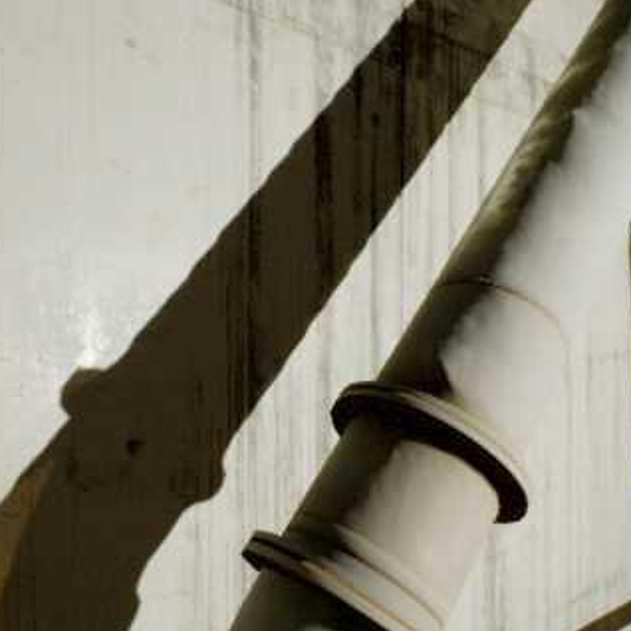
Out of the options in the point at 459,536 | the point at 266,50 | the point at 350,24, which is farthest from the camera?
the point at 350,24

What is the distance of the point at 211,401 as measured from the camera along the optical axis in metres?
2.66

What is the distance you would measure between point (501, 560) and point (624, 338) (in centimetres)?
219

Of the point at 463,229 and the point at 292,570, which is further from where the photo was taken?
the point at 463,229

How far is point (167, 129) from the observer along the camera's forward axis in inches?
101

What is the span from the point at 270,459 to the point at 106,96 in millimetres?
1668

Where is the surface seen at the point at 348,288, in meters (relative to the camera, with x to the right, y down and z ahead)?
(0.15, -0.13, 3.20)

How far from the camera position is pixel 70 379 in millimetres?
2262

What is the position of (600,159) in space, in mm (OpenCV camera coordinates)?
(988, -541, 2315)

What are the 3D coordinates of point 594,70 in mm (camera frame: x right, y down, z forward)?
(1082, -955, 2600)

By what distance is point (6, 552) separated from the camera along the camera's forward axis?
6.88ft

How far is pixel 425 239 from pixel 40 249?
213 cm

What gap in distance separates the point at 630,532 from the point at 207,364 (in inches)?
166

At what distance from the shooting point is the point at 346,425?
207 cm

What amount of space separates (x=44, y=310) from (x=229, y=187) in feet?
3.15

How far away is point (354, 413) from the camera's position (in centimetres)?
196

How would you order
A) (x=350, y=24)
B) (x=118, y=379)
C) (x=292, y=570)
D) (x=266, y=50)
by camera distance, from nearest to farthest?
(x=292, y=570) → (x=118, y=379) → (x=266, y=50) → (x=350, y=24)

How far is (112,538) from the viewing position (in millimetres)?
2350

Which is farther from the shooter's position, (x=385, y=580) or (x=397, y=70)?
(x=397, y=70)

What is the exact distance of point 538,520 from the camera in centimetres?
433

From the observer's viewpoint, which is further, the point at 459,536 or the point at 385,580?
the point at 459,536

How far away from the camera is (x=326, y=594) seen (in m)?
1.48

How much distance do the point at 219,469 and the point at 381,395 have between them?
1.14 meters
